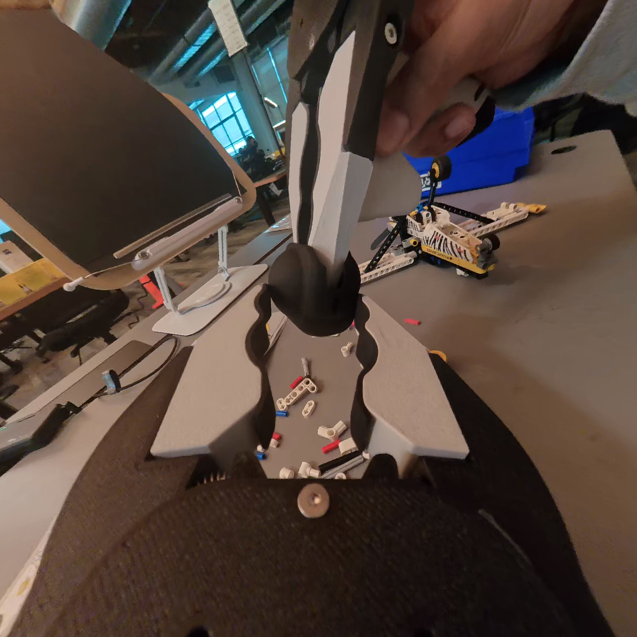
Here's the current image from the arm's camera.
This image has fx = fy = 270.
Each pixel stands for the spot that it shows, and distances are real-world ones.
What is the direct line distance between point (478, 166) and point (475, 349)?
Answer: 39.6 cm
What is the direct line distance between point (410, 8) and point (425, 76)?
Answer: 2.2 cm
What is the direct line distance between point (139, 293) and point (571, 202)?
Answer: 421.8 cm
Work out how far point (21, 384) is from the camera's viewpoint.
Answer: 257.6 cm
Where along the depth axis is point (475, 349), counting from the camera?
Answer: 22.8 cm
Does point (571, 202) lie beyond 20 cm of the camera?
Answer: yes
